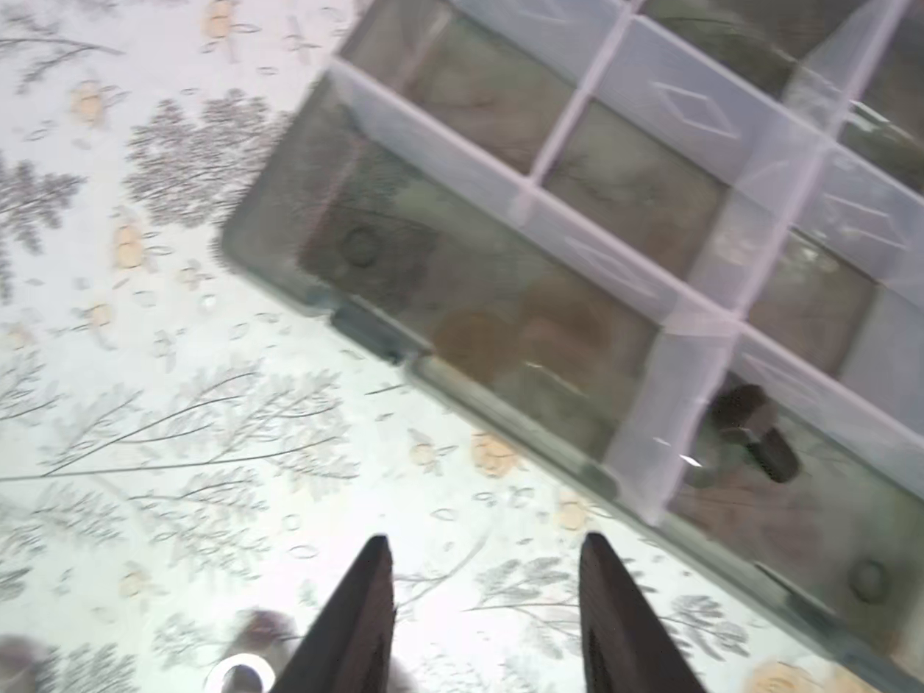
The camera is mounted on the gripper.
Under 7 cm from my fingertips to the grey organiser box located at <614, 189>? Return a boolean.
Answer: False
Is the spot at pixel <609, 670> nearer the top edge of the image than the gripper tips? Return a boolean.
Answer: False
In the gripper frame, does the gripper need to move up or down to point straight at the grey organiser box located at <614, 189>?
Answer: Up
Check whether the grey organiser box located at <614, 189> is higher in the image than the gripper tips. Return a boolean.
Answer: True
